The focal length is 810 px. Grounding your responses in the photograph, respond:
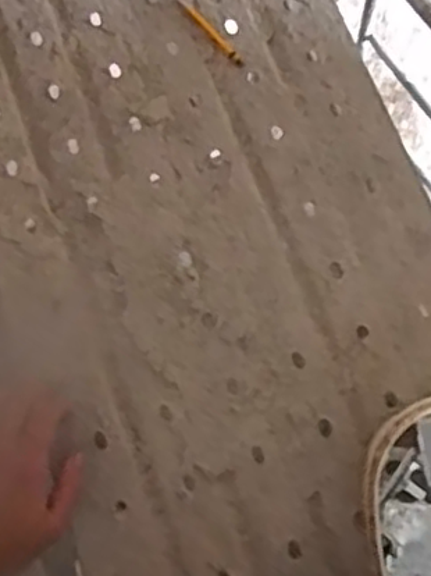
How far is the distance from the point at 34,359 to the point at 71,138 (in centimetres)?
20.7

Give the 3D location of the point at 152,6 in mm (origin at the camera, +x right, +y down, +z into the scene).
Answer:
(-63, -278, 774)

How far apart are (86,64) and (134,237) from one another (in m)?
0.181

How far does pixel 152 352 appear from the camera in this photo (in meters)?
0.723

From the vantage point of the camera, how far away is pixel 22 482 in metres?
0.676

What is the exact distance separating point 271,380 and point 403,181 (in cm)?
21.7

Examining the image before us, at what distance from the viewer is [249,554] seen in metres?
0.704

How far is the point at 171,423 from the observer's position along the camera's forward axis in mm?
722

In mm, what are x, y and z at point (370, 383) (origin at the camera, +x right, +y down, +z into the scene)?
(133, 80, 704)

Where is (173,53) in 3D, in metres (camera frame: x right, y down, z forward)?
(-0.042, -0.228, 0.769)

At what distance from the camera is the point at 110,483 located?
0.718 metres

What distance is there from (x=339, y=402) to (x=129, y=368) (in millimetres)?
183

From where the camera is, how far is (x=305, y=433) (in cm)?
70.8

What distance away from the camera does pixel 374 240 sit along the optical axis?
2.370 ft

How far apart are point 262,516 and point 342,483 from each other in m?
0.073

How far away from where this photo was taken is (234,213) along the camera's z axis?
73.6cm

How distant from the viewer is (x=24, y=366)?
0.715 m

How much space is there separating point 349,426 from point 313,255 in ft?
0.487
